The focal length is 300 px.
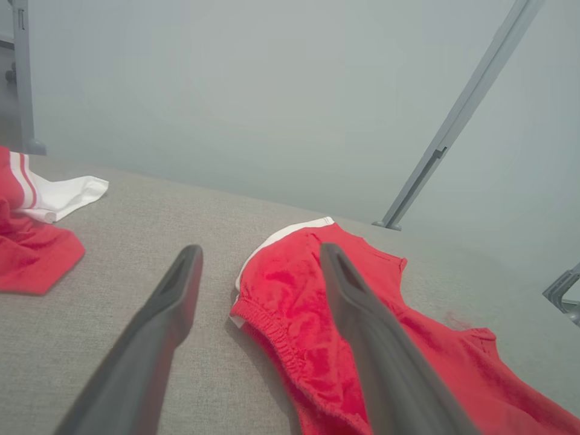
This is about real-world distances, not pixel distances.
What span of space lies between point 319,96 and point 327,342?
59.9 cm

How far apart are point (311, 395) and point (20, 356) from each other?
0.636 feet

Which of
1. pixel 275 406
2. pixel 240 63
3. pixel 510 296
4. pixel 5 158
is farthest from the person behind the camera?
pixel 240 63

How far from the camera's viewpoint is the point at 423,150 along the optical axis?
823 mm

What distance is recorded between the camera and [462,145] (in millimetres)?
830

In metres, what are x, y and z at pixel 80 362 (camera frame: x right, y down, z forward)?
(-0.142, 0.099, 0.183)

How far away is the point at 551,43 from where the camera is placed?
0.71 metres

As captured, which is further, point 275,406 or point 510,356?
point 510,356

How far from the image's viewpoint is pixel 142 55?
583 mm

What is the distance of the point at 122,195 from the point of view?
35.8cm

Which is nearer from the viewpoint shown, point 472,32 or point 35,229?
point 35,229

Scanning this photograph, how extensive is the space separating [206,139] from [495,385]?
0.67 meters

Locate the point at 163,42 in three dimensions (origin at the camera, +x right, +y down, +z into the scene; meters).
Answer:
(-0.252, -0.349, 0.579)

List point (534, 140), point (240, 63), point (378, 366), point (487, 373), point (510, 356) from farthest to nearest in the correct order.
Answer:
1. point (534, 140)
2. point (240, 63)
3. point (510, 356)
4. point (487, 373)
5. point (378, 366)

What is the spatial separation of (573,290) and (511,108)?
0.97m

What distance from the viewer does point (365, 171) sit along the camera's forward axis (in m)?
0.82

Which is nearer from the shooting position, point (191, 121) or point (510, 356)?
point (510, 356)

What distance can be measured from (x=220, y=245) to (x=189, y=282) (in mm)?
257

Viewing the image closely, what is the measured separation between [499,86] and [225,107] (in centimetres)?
66.5

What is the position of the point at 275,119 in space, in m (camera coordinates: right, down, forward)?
(-0.035, -0.230, 0.706)

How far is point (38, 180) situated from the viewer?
0.952ft

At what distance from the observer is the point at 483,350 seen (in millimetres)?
327

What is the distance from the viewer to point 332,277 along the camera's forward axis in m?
0.09
